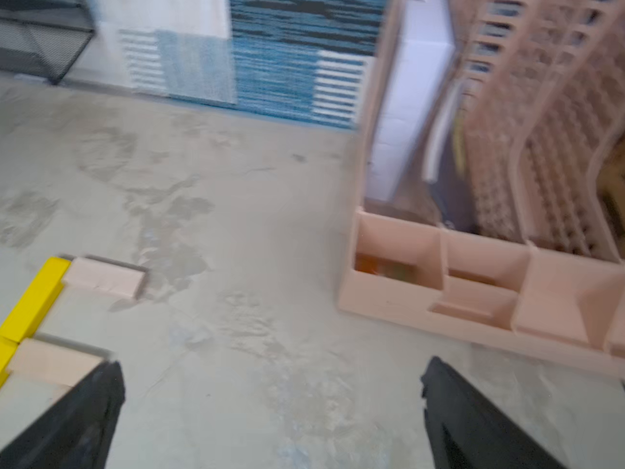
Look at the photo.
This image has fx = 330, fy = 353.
[INFO] the yellow block near (40, 295) forward distance from tips along the approach axis: 21.7 cm
[INFO] required lateral move for the yellow block near (40, 295): left
